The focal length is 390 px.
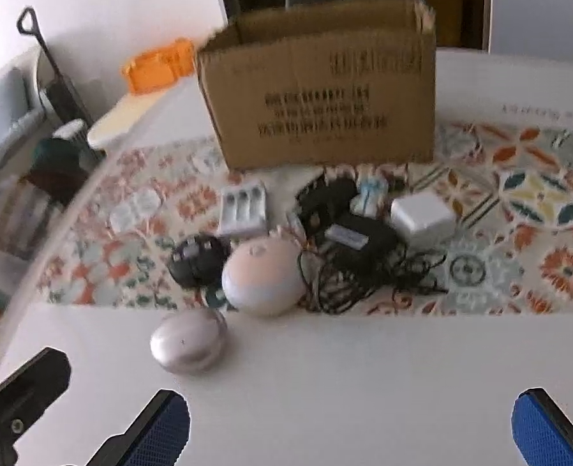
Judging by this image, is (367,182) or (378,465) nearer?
(378,465)

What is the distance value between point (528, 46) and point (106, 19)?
1777 millimetres

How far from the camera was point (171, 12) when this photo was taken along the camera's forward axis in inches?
59.89

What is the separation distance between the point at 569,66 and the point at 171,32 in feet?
5.20

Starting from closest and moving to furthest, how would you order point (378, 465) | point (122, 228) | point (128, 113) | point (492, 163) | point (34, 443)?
point (378, 465), point (34, 443), point (492, 163), point (122, 228), point (128, 113)

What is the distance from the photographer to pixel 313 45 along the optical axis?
1.048ft

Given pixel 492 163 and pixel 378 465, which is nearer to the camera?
pixel 378 465

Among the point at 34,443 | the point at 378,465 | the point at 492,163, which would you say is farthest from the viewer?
the point at 492,163

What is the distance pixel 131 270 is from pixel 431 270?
287 millimetres

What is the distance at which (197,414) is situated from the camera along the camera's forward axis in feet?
0.83

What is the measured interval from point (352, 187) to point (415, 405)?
20.2cm

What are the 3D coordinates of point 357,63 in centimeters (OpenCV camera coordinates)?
(5.8, -15.3, 32.5)

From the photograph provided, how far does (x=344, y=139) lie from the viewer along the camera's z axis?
1.283 ft

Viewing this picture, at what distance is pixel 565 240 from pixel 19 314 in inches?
22.79

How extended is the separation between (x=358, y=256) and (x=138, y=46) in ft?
6.00

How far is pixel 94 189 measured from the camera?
530 millimetres

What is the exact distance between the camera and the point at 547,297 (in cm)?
25.3

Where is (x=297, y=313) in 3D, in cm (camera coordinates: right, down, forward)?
(0.8, 6.1, 29.7)

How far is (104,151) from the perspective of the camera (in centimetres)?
150.9

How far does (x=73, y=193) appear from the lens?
0.59 m

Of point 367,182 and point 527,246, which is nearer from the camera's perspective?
point 527,246

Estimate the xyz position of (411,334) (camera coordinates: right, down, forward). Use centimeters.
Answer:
(8.8, 7.2, 26.1)

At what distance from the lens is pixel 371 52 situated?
1.032 ft
